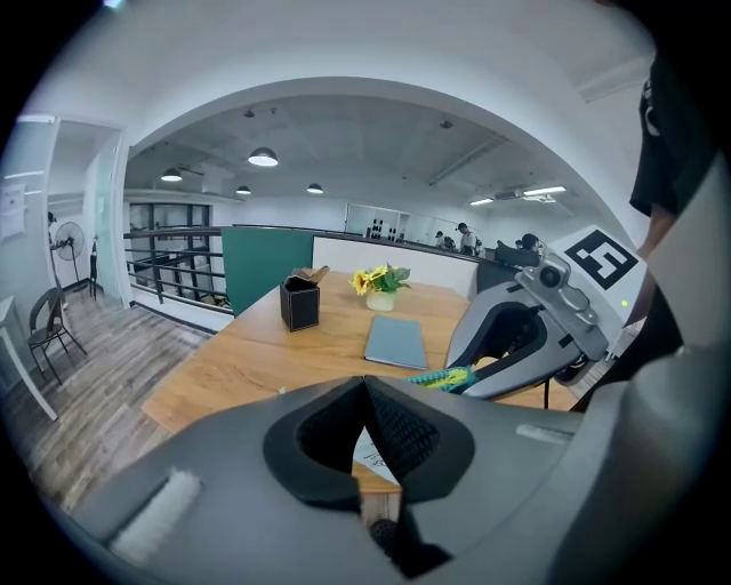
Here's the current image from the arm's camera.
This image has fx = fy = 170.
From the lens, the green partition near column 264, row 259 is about 42 inches away.
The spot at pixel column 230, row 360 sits 12 inches from the camera.
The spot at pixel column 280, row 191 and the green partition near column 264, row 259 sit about 213 inches from each other.
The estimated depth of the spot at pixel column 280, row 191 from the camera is 194 inches.
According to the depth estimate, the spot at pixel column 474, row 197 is 185 inches from the camera.
